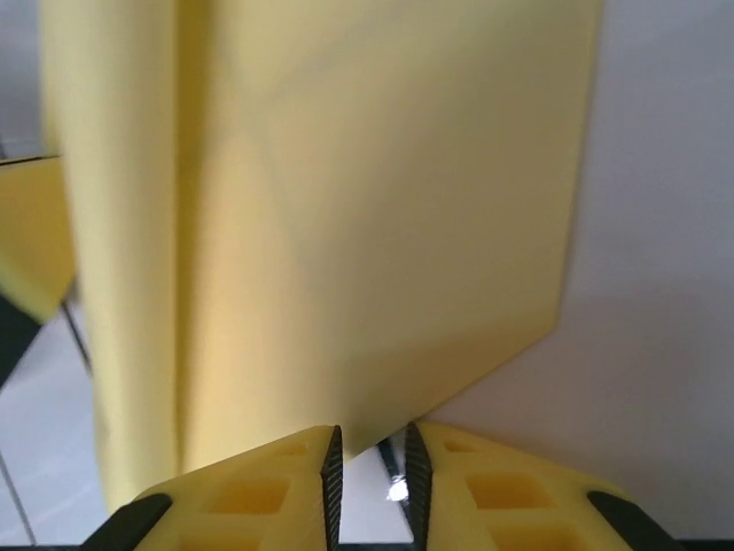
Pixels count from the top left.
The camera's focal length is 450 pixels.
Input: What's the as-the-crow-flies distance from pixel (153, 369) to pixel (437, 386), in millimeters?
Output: 73 mm
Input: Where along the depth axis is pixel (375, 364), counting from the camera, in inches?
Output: 3.7 in
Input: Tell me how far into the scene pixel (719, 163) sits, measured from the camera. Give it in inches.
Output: 2.4 in
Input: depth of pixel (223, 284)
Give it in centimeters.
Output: 11.0 cm
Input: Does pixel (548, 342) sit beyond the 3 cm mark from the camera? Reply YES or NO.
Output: YES
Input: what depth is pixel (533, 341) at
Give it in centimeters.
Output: 7.7 cm
